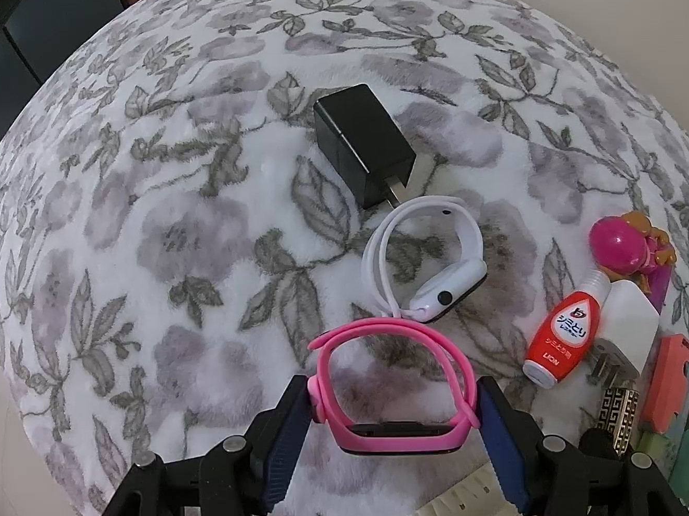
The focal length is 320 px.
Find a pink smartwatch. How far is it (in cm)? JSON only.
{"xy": [387, 436], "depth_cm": 10.2}
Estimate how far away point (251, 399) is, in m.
0.13
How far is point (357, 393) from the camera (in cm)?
14.1
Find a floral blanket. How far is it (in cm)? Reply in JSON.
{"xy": [171, 237], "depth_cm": 14.5}
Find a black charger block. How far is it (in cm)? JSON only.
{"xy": [359, 137], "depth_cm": 12.8}
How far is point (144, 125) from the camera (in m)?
0.16
